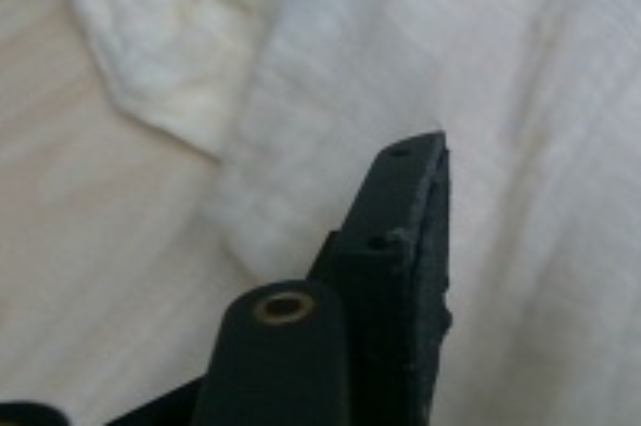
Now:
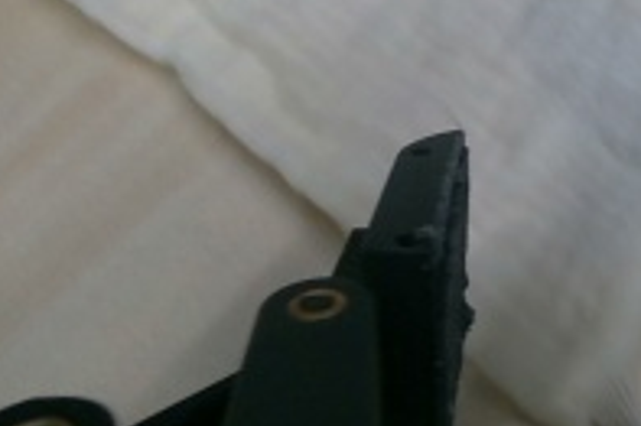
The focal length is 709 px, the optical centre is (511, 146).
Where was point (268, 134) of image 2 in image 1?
hidden
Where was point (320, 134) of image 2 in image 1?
hidden
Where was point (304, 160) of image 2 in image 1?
hidden
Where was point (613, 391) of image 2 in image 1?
out of view
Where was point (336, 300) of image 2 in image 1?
on the gripper
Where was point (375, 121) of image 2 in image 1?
hidden
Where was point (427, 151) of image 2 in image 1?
on the gripper
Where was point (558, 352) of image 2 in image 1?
out of view
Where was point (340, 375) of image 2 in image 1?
on the gripper
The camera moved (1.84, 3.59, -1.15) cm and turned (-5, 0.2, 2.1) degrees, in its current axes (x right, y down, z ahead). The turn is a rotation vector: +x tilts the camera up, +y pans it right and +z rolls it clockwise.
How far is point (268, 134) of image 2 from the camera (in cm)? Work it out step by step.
Same point in image 1: hidden, so can't triangulate
Depth by eye ≈ 15.0 cm
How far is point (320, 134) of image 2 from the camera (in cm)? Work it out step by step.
Same point in image 1: hidden, so can't triangulate
Depth by eye ≈ 15.1 cm
